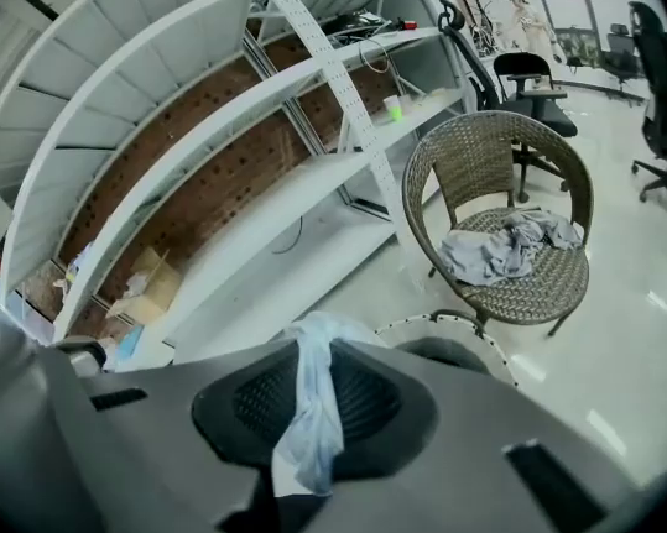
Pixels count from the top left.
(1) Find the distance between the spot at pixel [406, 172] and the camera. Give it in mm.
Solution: 447
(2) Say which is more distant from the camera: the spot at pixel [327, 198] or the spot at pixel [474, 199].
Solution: spot at pixel [327, 198]
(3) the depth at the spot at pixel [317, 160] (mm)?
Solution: 999
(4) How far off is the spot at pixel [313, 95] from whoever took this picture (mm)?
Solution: 985
